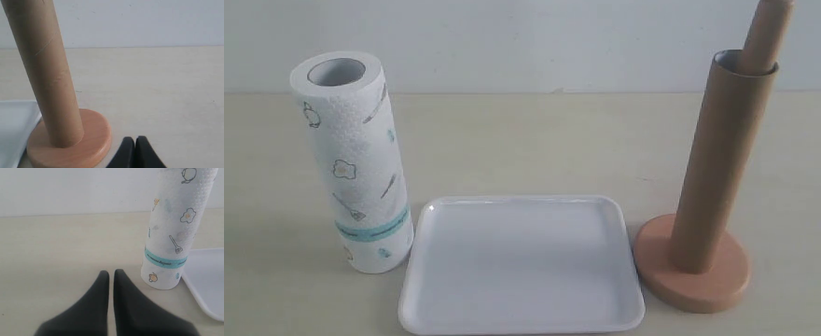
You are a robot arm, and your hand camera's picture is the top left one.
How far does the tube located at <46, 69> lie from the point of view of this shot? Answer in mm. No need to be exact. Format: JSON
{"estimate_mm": 236}
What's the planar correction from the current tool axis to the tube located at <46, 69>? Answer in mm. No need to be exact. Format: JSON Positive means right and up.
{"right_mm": -98, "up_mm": 16}
